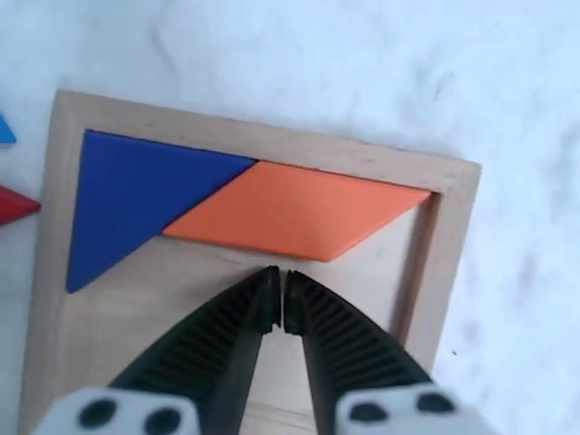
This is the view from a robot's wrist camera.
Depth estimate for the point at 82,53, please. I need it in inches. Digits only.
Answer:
4.6
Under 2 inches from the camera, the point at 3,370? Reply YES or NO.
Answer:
NO
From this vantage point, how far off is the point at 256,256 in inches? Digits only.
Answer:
4.9
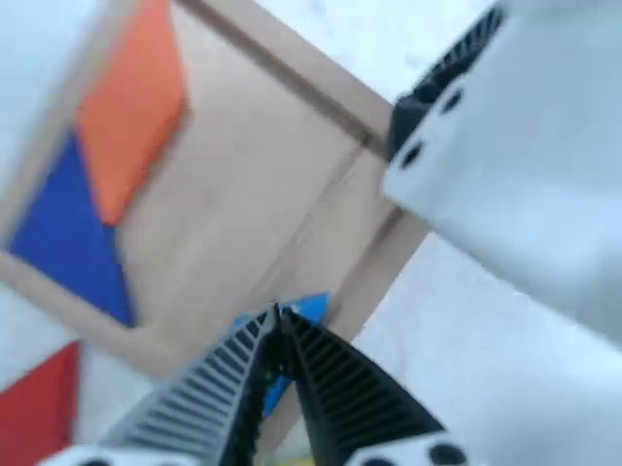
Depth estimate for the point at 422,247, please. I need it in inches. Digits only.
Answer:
5.8
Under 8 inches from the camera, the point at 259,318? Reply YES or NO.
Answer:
YES
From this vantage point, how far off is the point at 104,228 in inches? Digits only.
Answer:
5.8
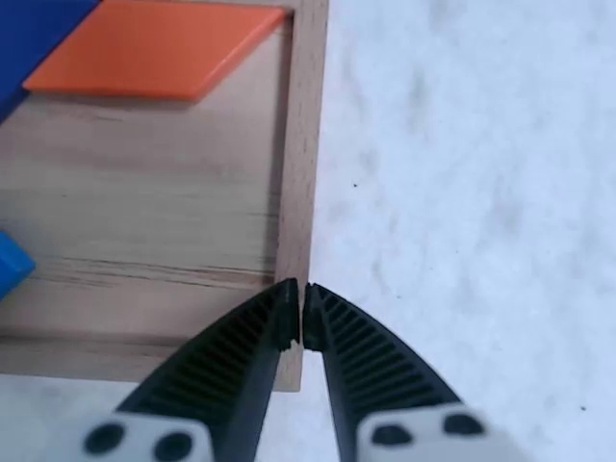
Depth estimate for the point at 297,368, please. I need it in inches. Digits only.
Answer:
5.2
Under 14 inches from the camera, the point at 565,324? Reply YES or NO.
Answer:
YES
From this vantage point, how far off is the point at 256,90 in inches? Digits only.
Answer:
5.1
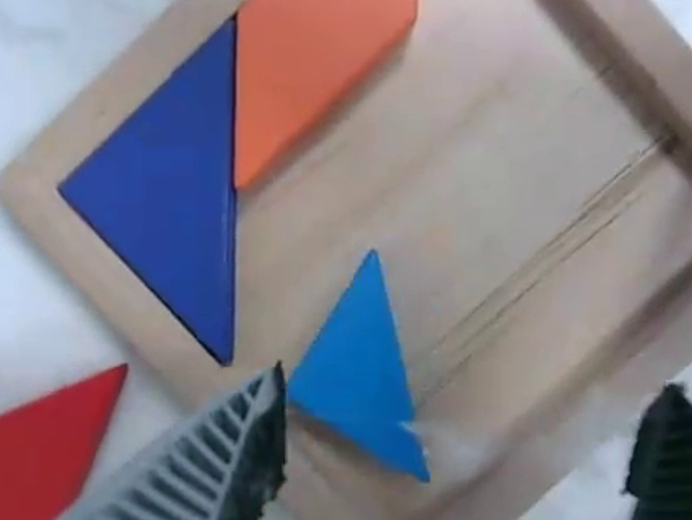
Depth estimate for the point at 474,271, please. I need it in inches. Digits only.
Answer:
6.1
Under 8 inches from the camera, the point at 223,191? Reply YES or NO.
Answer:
YES
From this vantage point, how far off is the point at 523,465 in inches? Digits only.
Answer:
6.1
